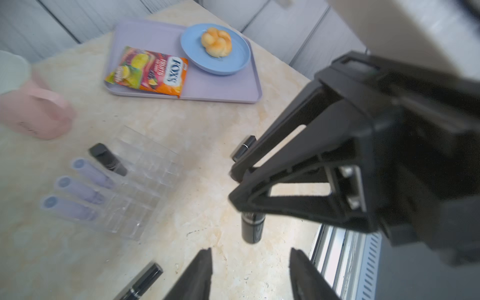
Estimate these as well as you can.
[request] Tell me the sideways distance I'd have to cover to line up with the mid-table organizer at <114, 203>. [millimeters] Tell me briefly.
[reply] 222 millimeters left, roughly.
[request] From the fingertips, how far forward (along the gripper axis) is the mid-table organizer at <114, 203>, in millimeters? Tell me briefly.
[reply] Approximately 159 millimeters.
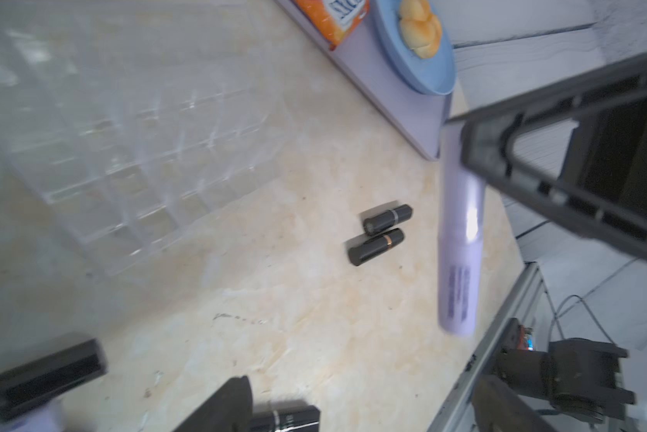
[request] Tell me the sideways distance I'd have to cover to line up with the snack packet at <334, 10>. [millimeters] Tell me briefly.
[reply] 22 millimeters left, roughly.
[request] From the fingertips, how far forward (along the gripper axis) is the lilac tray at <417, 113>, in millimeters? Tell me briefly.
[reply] Approximately 381 millimeters.
